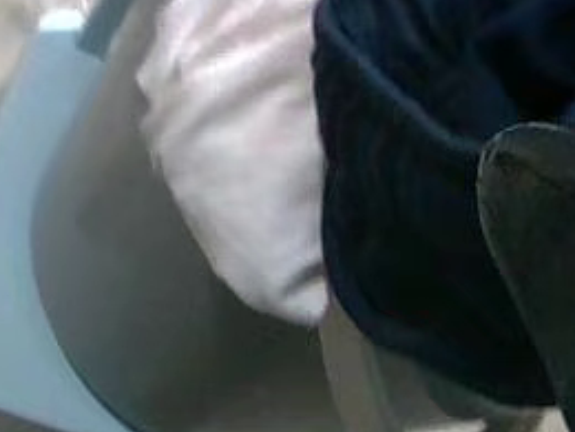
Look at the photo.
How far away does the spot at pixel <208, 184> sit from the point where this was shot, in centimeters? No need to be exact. About 25 centimeters.
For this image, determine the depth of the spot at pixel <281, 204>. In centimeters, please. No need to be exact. About 25 centimeters.
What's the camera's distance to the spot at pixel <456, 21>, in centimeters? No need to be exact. About 23 centimeters.
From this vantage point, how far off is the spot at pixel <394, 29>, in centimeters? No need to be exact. About 23 centimeters.
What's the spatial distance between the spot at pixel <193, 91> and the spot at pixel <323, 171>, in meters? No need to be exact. About 0.05 meters.
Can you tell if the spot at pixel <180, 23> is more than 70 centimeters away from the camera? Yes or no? No.
